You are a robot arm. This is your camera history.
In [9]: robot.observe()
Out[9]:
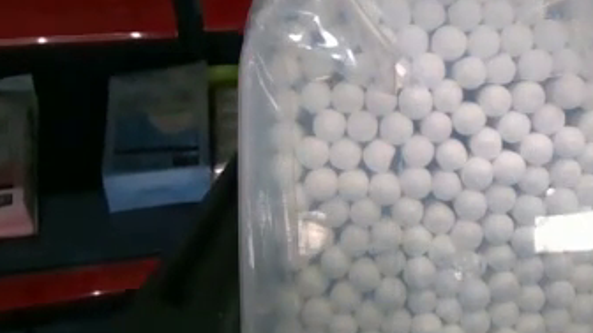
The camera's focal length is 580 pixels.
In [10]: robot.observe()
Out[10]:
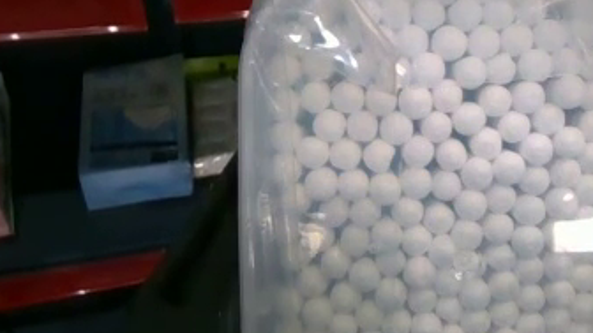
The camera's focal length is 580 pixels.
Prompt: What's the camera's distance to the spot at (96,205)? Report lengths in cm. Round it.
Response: 72 centimetres

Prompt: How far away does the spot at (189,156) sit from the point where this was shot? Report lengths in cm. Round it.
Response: 72 centimetres

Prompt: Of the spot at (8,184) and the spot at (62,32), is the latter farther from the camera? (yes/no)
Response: no

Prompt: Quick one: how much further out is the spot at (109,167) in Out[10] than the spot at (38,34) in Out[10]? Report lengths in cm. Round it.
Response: 35 centimetres

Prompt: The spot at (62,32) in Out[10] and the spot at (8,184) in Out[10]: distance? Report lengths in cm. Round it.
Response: 43 centimetres

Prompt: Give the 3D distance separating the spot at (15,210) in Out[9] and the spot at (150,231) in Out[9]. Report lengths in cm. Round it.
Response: 14 centimetres

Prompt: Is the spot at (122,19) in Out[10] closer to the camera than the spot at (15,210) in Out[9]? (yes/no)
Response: yes

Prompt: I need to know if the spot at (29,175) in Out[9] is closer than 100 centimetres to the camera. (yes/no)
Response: yes

